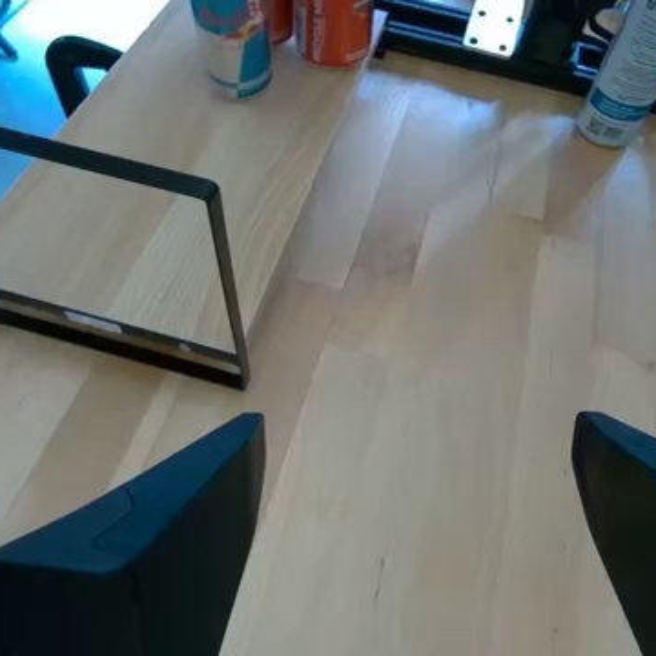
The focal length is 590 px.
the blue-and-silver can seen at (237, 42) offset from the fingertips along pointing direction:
388 mm
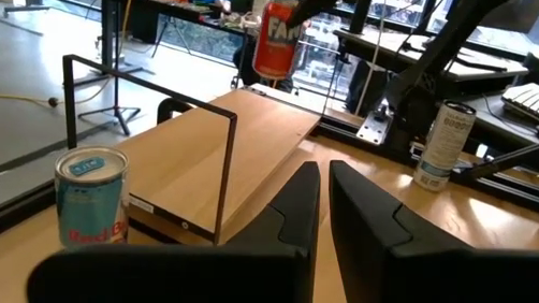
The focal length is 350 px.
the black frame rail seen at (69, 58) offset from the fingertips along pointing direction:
252 mm
